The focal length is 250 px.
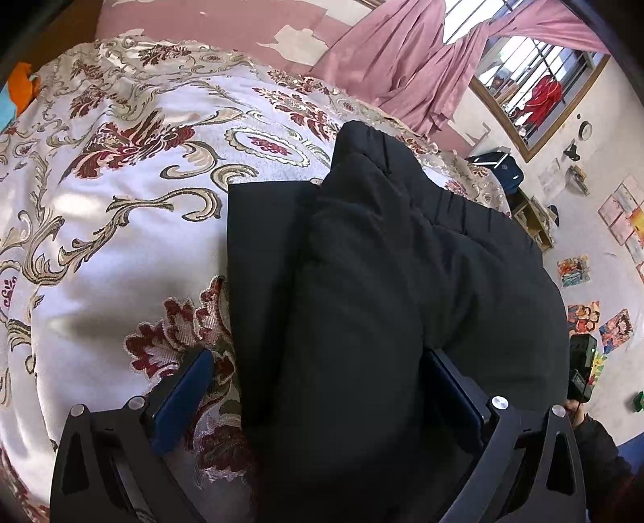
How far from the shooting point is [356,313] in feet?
0.300

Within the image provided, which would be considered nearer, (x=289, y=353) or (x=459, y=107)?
(x=289, y=353)

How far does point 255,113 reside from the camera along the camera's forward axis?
0.240 m

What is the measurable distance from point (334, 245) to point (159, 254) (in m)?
0.084

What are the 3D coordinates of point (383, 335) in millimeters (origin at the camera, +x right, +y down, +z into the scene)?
(25, 22, 94)

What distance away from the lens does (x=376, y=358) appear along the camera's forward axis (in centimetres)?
8.9

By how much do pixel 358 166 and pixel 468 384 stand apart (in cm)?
11.7

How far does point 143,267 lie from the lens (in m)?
0.095

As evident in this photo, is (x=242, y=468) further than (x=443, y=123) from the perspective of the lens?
No

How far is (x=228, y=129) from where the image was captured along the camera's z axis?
0.192m

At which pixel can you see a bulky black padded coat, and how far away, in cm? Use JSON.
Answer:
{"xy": [382, 302], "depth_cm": 9.8}

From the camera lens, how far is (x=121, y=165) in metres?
0.145

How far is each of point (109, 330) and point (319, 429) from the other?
0.300 feet

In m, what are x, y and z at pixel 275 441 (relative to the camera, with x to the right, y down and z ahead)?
(-0.015, 0.058, 0.074)

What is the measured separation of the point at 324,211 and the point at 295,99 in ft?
1.200

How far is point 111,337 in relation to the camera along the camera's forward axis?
0.239 ft

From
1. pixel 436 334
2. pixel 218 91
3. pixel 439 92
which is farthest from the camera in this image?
pixel 439 92

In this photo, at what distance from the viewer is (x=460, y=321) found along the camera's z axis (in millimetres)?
121
